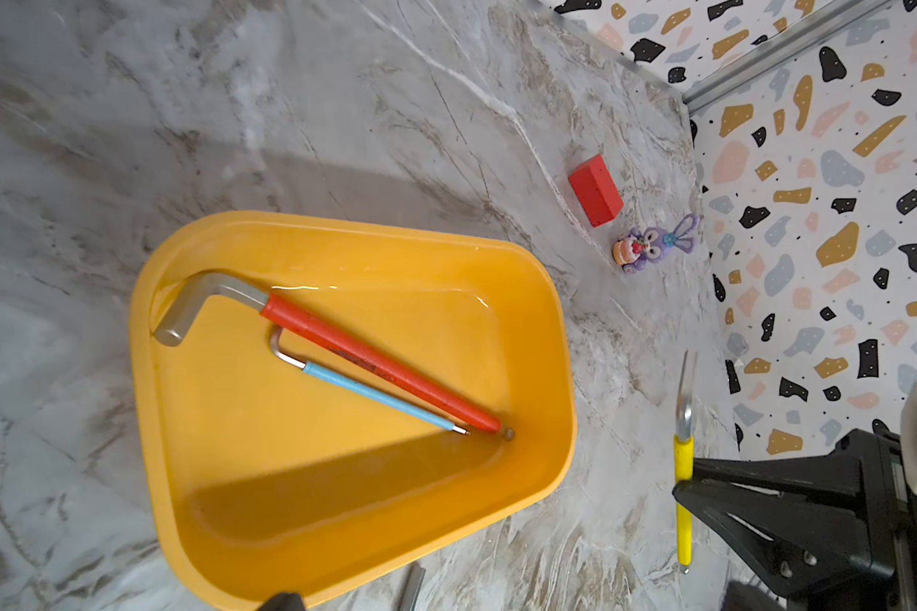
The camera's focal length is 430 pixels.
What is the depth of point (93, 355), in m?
0.194
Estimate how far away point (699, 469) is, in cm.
23.1
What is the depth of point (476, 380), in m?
0.335
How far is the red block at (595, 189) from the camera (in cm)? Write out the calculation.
True size ≈ 6.1 cm
Endpoints: (583, 163), (610, 221)
Size in the image = sqrt((610 - 583)^2 + (221 - 163)^2) = 64 px
Depth = focal length * true size / size in the image = 430 * 6.1 / 64 = 41.0 cm
